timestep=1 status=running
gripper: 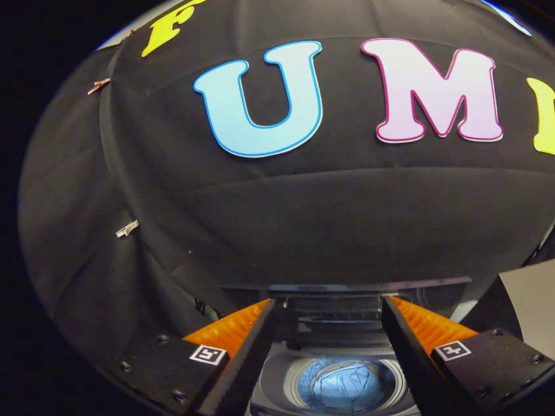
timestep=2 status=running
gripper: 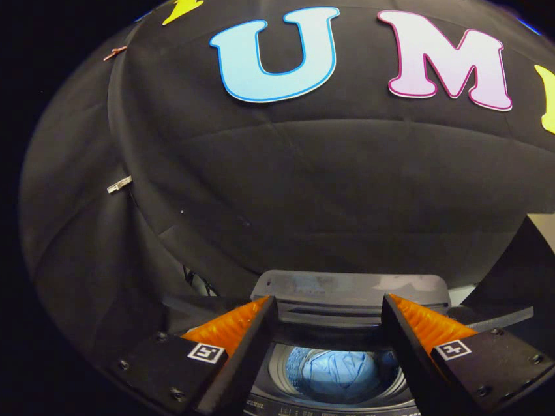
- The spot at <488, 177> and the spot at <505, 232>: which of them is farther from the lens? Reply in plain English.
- It would be the spot at <505, 232>.
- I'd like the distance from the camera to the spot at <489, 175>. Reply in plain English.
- 35.9 cm or so.
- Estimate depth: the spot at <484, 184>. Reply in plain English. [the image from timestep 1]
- Approximately 36.8 cm.
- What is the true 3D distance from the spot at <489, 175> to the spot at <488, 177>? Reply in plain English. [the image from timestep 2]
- Estimated: 0.8 cm.
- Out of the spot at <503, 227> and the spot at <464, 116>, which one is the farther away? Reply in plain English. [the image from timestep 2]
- The spot at <503, 227>, it's more distant.
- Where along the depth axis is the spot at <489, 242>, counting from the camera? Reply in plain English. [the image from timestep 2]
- The spot at <489, 242> sits about 47.5 cm away.
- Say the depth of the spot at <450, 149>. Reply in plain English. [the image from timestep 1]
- Looks like 36.8 cm.
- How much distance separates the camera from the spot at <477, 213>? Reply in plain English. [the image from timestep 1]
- Depth: 41.2 cm.
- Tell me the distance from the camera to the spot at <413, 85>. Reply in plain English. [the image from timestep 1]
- Roughly 32.6 cm.
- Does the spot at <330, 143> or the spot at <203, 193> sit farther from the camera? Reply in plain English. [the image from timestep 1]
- The spot at <203, 193> lies farther out.
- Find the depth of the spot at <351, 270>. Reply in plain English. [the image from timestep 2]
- The depth is 75.3 cm.
